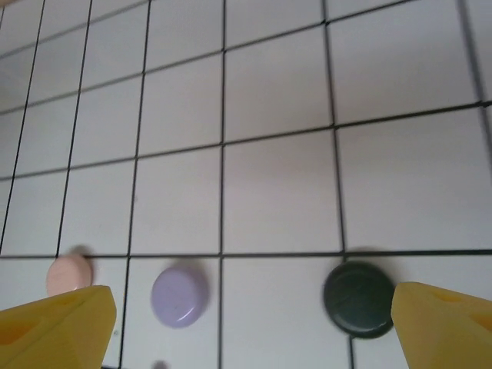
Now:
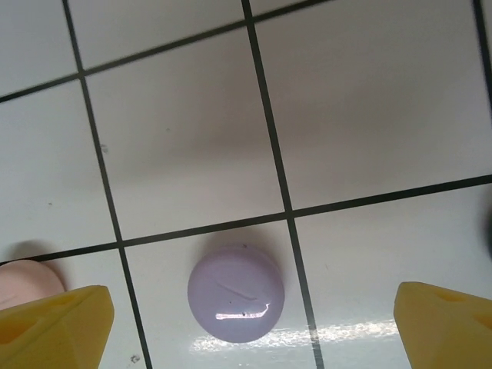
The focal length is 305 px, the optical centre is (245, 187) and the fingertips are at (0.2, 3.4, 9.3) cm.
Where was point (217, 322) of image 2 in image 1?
[163, 312]
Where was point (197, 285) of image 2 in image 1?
[158, 286]
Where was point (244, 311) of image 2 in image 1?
[179, 308]
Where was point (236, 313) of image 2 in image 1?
[174, 308]
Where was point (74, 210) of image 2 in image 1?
[111, 231]
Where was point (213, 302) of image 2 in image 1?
[163, 298]
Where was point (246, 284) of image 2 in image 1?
[183, 291]
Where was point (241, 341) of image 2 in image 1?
[174, 328]
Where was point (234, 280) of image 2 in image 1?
[177, 287]
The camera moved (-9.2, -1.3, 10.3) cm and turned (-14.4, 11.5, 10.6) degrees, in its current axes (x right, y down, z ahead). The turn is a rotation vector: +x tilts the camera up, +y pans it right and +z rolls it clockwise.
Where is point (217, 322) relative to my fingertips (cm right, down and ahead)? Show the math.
In image 1: (163, 312)
Lens distortion: small
Corrected for the turn = (163, 312) rotated by (14.4, -11.5, -10.6) degrees = (120, 253)
Parallax in x = 120 - 217 = -97 px
Pixels from centre = 120 - 245 = -125 px
Depth = (focal length · move right - pixels from centre · move ahead) / parallax = (305 · (-9.2) - (-125) · 10.3) / (-97) = (-2806 - (-1287.5)) / (-97) = -1518.5 / (-97) = 15.7 cm
Right of the camera = (x - centre x) · depth / focal length = (217 - 245) · 15.7 / 305 = -1.4 cm
Down from the camera = (y - centre y) · depth / focal length = (322 - 187) · 15.7 / 305 = 6.9 cm
From the fingertips = (right, down, depth) - fingertips = (-1.4, 6.9, 15.7) - (0.2, 3.4, 9.3) = (-1.6, 3.5, 6.4) cm
Between the fingers? no
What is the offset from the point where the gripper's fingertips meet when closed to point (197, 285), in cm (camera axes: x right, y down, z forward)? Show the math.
In image 1: (158, 286)
Lens distortion: small
Corrected for the turn = (158, 286) rotated by (14.4, -11.5, -10.6) degrees = (108, 230)
Parallax in x = 108 - 197 = -89 px
Pixels from centre = 108 - 245 = -137 px
Depth = (focal length · move right - pixels from centre · move ahead) / parallax = (305 · (-9.2) - (-137) · 10.3) / (-89) = (-2806 - (-1411.1)) / (-89) = -1394.9 / (-89) = 15.7 cm
Right of the camera = (x - centre x) · depth / focal length = (197 - 245) · 15.7 / 305 = -2.5 cm
Down from the camera = (y - centre y) · depth / focal length = (285 - 187) · 15.7 / 305 = 5.0 cm
From the fingertips = (right, down, depth) - fingertips = (-2.5, 5.0, 15.7) - (0.2, 3.4, 9.3) = (-2.7, 1.6, 6.4) cm
Between the fingers? no
